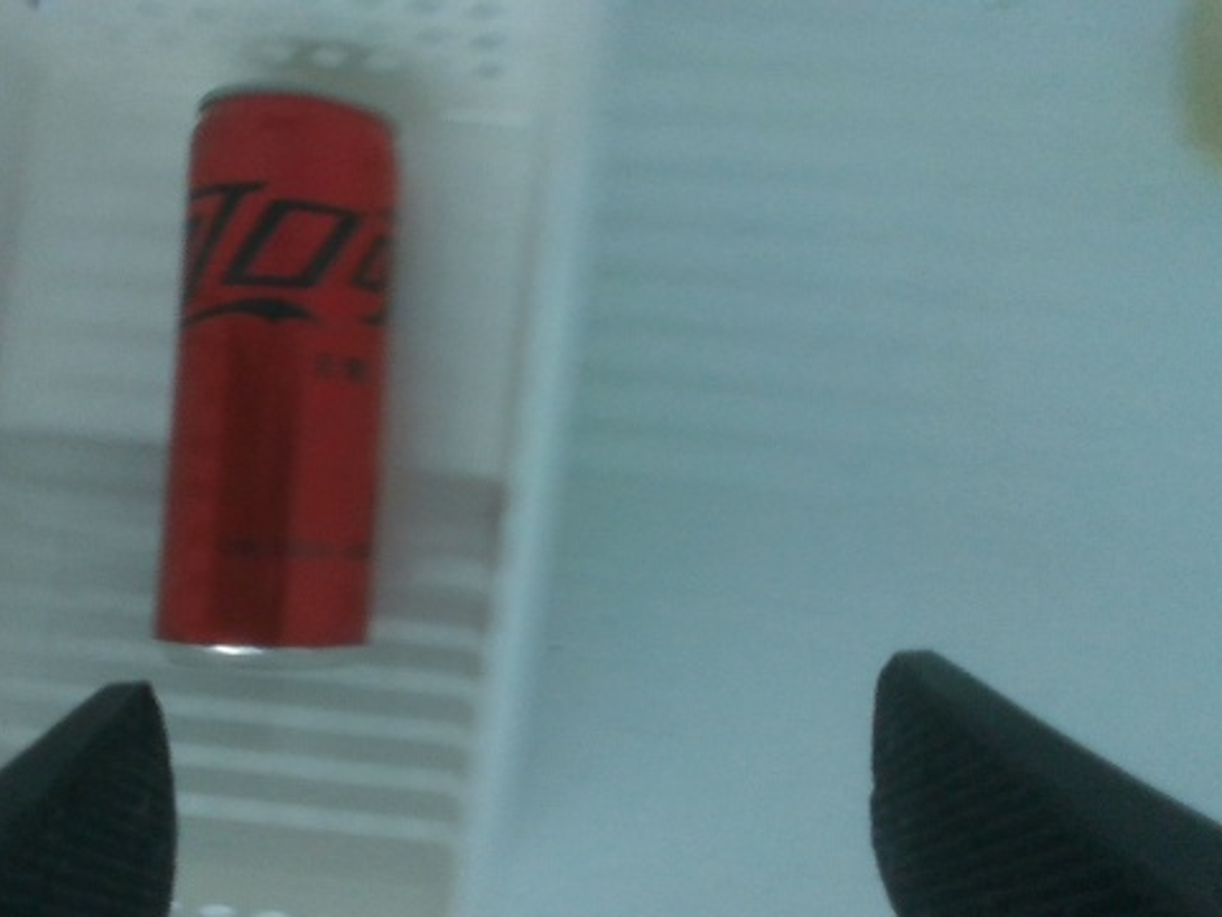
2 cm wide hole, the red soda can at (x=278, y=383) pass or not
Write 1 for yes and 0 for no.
0
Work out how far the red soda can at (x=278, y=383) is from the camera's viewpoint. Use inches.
Around 11 in.
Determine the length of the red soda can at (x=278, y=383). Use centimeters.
Probably 14 cm.
